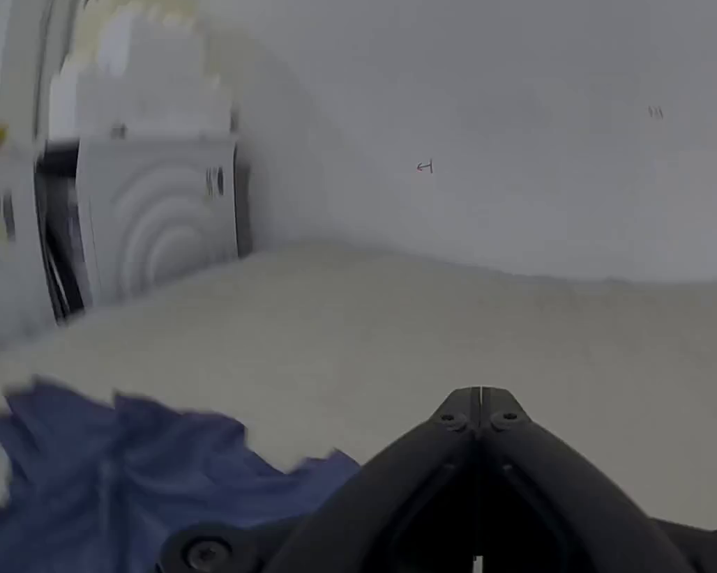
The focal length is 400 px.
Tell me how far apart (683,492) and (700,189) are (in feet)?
3.072

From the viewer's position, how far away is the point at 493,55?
2.938 feet

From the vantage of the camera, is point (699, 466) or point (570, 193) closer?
point (699, 466)

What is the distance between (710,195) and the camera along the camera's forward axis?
30.16 inches

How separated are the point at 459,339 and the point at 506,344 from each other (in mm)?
74

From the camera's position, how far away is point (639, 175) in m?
0.839

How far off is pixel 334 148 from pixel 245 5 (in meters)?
0.644

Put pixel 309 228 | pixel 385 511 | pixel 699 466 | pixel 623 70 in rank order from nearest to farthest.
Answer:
pixel 385 511 < pixel 699 466 < pixel 623 70 < pixel 309 228

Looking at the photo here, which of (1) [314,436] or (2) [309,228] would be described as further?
(2) [309,228]

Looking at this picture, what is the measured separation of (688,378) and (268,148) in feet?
4.224

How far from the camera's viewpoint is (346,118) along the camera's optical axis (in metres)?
1.126

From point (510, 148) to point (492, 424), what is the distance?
103.2 cm

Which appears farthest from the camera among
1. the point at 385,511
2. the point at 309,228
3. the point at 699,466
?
the point at 309,228

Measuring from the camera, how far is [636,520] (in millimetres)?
50

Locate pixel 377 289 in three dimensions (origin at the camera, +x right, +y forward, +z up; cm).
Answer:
(3.9, 82.1, -0.7)

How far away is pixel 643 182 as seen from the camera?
0.841 meters

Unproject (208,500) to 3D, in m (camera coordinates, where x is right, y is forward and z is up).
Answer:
(-0.151, 0.332, -0.198)

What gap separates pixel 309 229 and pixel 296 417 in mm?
906

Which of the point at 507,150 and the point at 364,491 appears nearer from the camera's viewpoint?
the point at 364,491

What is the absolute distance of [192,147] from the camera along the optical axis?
1.008 meters

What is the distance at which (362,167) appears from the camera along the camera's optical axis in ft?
3.786

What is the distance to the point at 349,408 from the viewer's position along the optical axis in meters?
0.466

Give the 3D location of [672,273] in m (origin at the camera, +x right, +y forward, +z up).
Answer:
(0.877, 0.881, 0.006)
